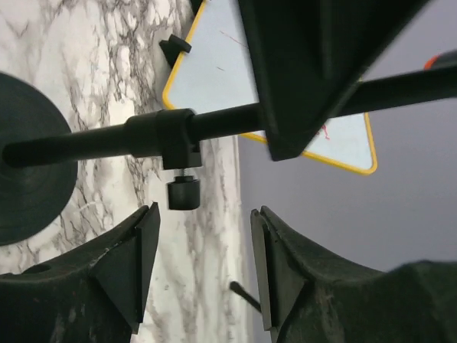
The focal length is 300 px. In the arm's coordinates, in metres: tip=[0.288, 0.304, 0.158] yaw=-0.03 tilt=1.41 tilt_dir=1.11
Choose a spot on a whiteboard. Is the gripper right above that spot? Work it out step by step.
Whiteboard: pixel (212, 77)
Spot straight below the gripper: (32, 223)
Error right in the image: about 0.180 m
Error up in the image: about 0.196 m
Image right, in the arm's axes = (cos(yaw), sin(yaw)) = (cos(-0.03), sin(-0.03)) = (1.000, -0.030)
Image up, in the arm's axes = (-sin(yaw), cos(yaw)) = (0.030, 1.000)
Move = error right * image right + error up * image up = 0.180 * (1.000, -0.030) + 0.196 * (0.030, 1.000) = (0.186, 0.191) m
New position = tip + move = (0.288, 0.304) + (0.186, 0.191) = (0.474, 0.495) m
Distance to move = sqrt(0.186^2 + 0.191^2) = 0.267 m
Lined up (within 0.02 m)? 0.267 >= 0.02, so no
